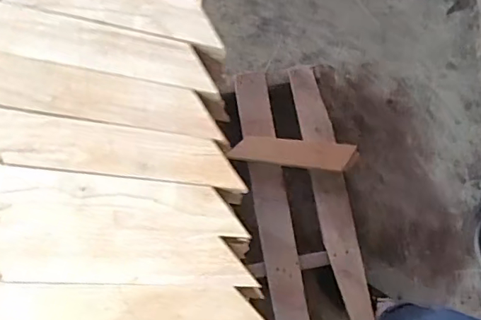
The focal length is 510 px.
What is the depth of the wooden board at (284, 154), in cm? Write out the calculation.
Edge pixels: (233, 147), (354, 159)
Real span: about 28.4 cm
Apparent span = sqrt((354 - 233)^2 + (159 - 147)^2) = 122 px
Depth = focal length * real span / apparent span = 510 * 28.4 / 122 = 118.7 cm
